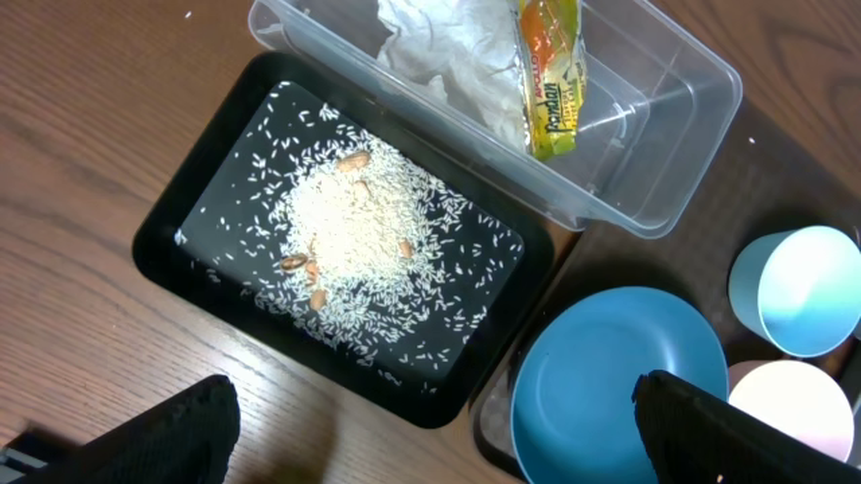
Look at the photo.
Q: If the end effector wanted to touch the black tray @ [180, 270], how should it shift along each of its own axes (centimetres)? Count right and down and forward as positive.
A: -19.7, 9.6, 22.3
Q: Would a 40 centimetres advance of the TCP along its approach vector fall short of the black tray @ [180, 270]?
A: No
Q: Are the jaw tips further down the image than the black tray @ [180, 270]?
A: Yes
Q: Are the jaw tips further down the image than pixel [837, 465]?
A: No
